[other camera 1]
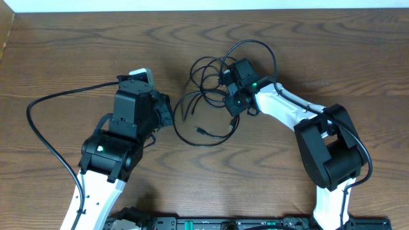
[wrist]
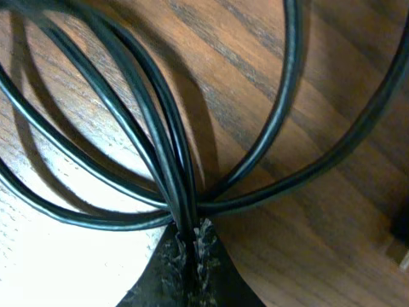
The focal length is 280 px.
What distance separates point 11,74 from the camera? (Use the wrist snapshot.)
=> about 0.094 m
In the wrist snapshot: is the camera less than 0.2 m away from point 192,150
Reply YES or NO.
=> YES
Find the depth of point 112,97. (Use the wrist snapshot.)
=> about 0.085 m
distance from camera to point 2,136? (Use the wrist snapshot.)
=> about 0.097 m
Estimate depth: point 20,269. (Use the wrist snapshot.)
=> about 0.102 m
